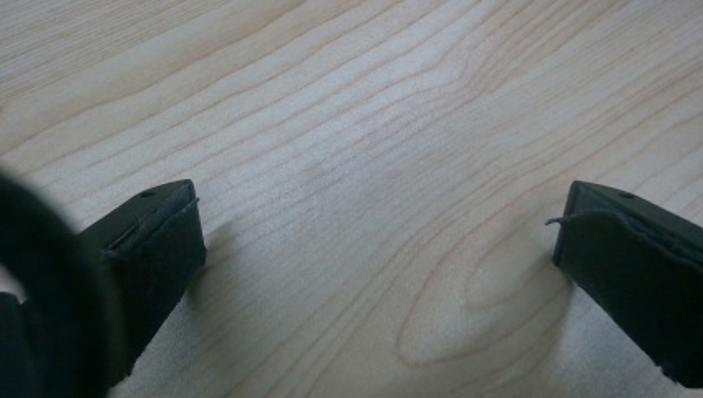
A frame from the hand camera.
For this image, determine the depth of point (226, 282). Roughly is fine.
4 inches.
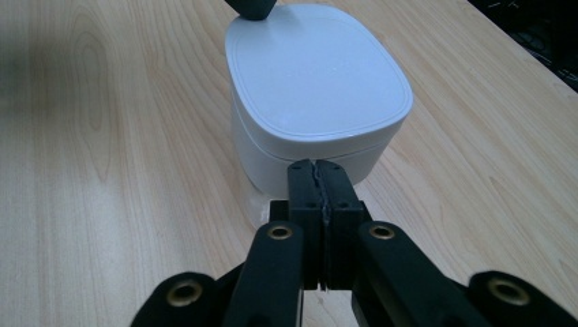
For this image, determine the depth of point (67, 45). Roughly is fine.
11 inches.
